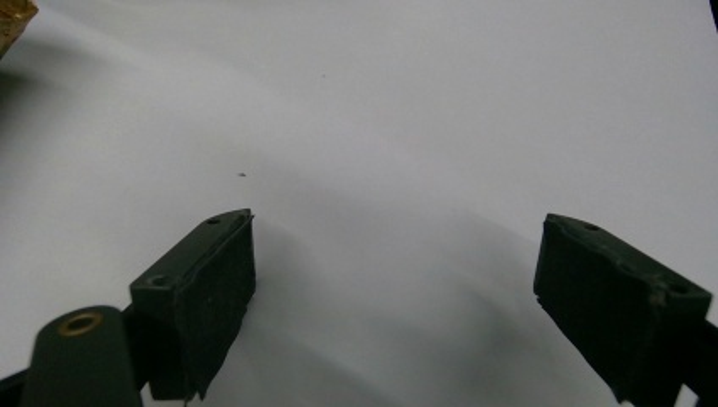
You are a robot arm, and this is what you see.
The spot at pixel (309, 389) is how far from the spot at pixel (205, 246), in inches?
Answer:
~1.8 inches
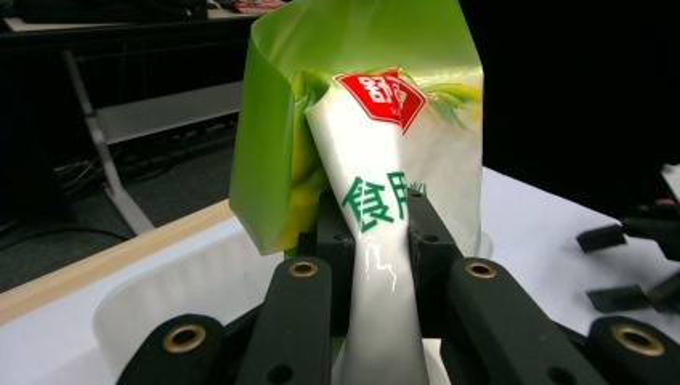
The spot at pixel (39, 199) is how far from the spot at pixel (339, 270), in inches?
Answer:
~57.6 inches
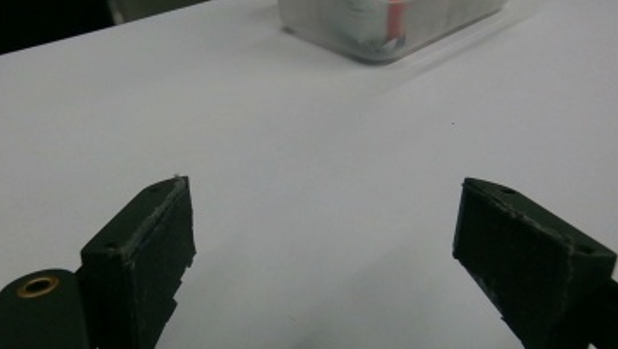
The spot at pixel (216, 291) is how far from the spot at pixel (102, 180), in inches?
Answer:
~4.0 inches
